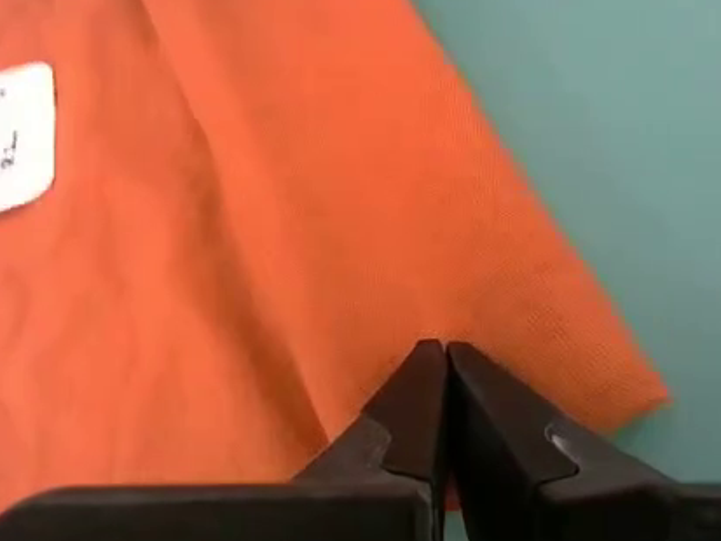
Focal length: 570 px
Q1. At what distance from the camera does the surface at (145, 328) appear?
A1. About 14.7 centimeters.

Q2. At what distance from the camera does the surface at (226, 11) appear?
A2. About 16.7 centimeters.

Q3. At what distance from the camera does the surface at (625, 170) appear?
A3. About 11.8 centimeters.

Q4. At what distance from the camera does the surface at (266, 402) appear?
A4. About 13.0 centimeters.

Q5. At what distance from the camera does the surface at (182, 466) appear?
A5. About 13.1 centimeters.

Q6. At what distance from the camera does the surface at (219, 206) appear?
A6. About 15.2 centimeters.

